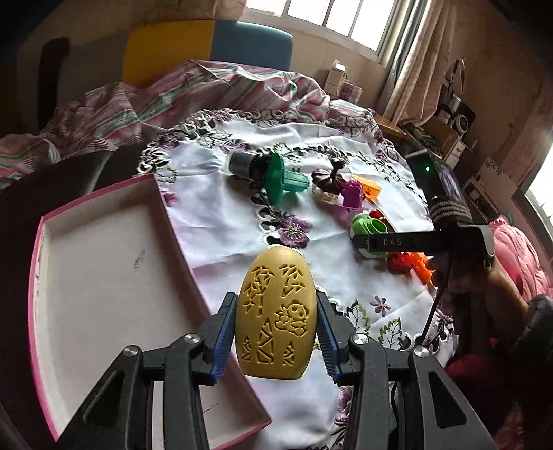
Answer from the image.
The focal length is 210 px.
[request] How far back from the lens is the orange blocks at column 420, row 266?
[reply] 27.2 centimetres
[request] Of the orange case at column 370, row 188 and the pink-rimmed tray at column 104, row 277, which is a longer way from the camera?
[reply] the orange case
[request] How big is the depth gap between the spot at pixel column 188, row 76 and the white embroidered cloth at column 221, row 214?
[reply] 22.9 centimetres
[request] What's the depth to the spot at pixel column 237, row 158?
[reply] 29.6 centimetres
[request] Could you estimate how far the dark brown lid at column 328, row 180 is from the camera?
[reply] 32.1 centimetres
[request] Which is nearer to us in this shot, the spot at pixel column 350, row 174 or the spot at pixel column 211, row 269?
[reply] the spot at pixel column 211, row 269
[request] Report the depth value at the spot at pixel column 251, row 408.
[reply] 13.0 centimetres
